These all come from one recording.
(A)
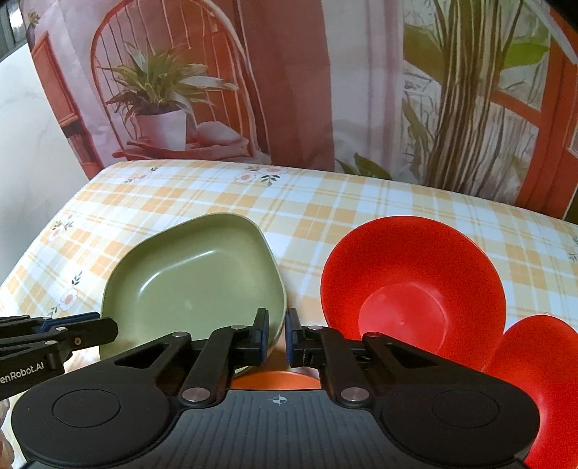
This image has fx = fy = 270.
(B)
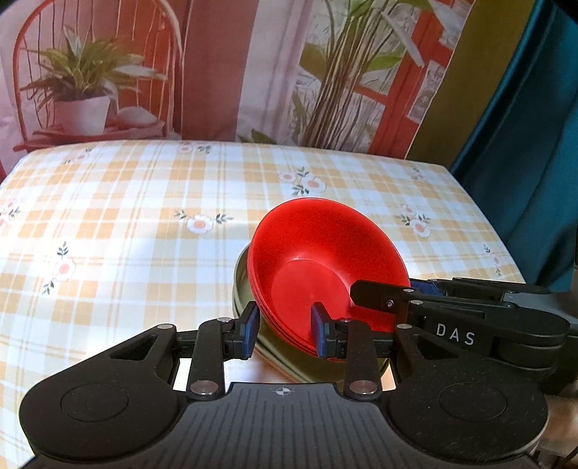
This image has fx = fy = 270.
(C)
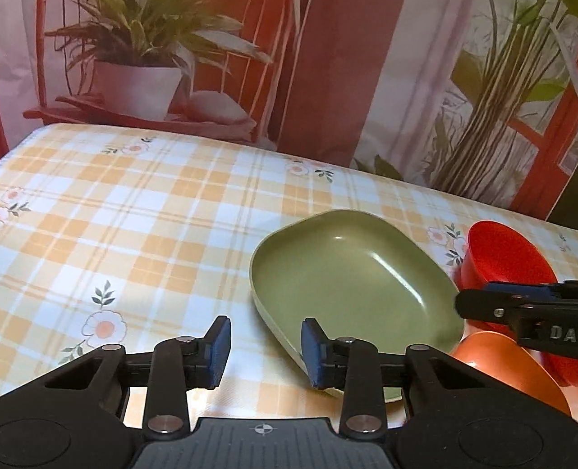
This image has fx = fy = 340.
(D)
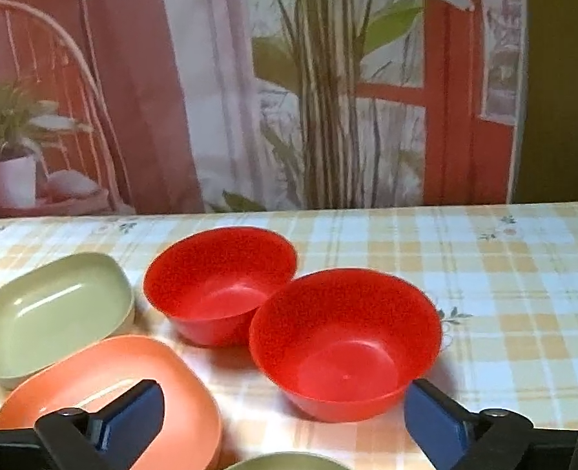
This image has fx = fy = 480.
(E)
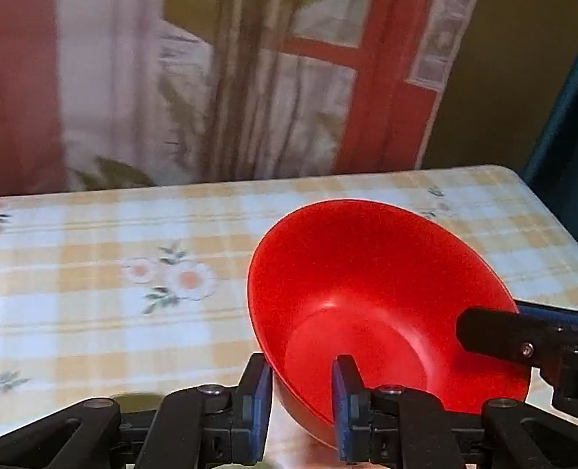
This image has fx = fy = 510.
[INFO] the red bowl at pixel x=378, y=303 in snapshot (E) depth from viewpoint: 21.4 cm
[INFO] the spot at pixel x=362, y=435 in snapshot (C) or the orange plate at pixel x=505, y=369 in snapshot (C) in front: The spot at pixel x=362, y=435 in snapshot (C)
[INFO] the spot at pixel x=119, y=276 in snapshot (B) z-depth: 21.6 cm
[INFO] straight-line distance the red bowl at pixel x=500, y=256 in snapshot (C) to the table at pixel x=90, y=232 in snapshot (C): 36.4 cm
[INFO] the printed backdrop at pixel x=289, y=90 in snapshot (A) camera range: 33.1 cm
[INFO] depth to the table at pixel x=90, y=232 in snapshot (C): 23.2 cm
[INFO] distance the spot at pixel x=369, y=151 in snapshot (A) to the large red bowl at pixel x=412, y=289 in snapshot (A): 24.4 cm
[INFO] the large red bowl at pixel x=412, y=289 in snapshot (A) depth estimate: 18.8 cm
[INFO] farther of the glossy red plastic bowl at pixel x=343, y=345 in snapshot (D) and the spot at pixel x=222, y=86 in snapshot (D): The spot at pixel x=222, y=86 in snapshot (D)
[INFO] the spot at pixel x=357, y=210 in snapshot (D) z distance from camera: 52.9 cm
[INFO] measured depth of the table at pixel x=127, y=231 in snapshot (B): 25.0 cm
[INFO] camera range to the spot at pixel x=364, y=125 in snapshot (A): 32.7 cm
